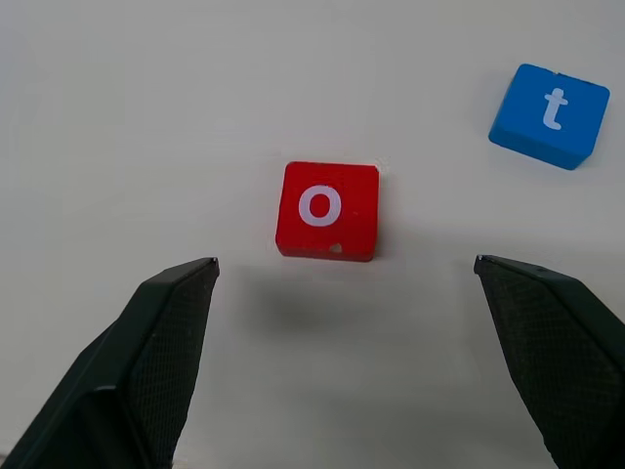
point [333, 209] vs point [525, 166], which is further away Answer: point [525, 166]
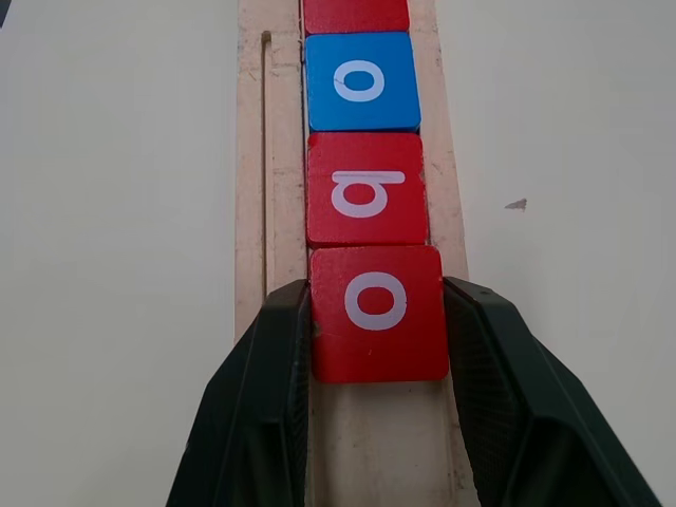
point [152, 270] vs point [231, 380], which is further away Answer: point [152, 270]
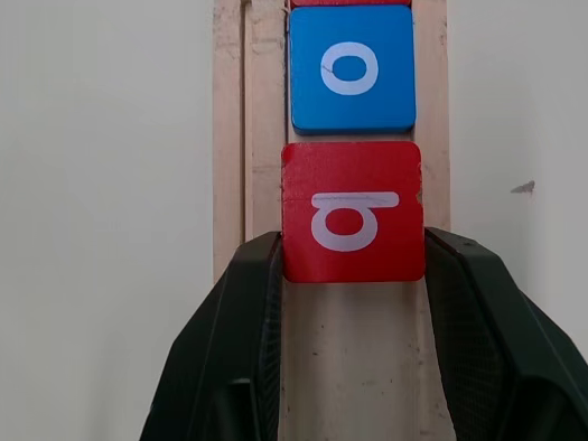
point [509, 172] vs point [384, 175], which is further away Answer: point [509, 172]
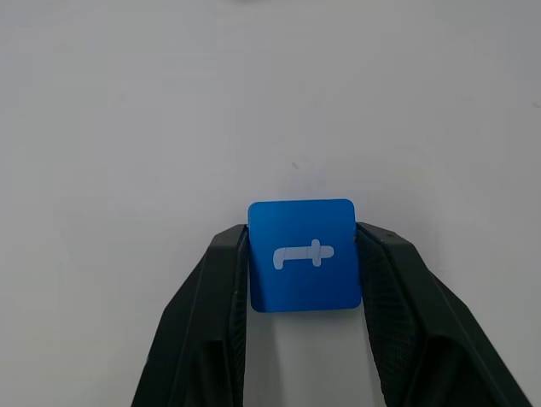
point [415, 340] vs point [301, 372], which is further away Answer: point [301, 372]
